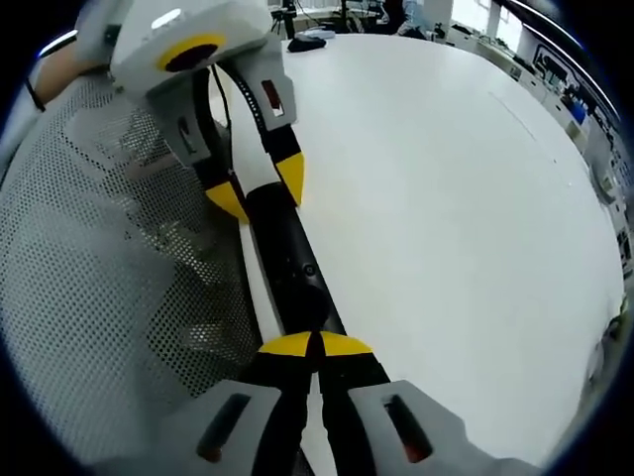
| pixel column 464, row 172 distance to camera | 183 mm |
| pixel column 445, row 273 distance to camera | 147 mm |
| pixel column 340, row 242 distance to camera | 166 mm |
